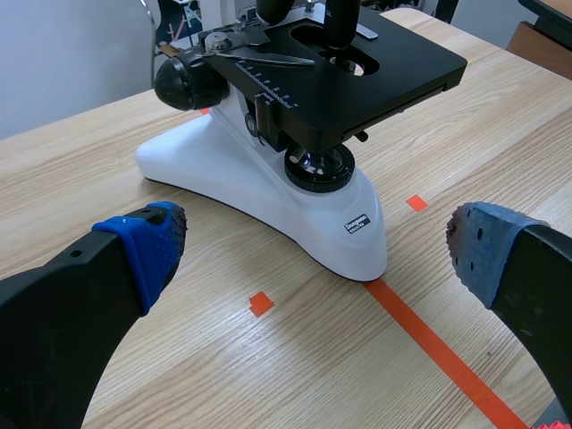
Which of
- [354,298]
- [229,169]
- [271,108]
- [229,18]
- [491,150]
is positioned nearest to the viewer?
[271,108]

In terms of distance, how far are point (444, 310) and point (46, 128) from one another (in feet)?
1.781

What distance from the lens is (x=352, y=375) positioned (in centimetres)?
28.6

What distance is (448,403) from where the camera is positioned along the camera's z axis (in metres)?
0.275

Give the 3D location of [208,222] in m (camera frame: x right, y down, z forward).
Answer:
(-0.087, 0.001, 0.380)

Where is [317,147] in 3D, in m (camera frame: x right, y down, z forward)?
(0.016, -0.041, 0.199)

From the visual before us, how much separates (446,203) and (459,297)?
11.9 cm

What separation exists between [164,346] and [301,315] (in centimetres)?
12.1

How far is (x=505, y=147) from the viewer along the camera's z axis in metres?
0.468

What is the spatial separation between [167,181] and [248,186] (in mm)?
108

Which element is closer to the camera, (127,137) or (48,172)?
(48,172)

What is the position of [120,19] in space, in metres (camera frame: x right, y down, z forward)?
(-0.602, -0.720, 1.239)

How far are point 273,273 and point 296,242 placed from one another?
0.043 metres

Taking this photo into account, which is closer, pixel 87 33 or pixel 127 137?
pixel 127 137

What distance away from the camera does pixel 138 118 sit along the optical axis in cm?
49.3

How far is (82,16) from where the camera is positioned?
3.758 ft

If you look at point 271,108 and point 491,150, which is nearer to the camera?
point 271,108

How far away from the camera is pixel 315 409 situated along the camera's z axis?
271 mm

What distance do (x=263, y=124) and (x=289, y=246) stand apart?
16.7 centimetres

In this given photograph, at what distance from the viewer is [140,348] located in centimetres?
29.6

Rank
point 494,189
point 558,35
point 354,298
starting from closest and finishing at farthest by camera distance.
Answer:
point 354,298, point 494,189, point 558,35

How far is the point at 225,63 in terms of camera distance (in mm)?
237

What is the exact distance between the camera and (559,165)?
44.8 cm
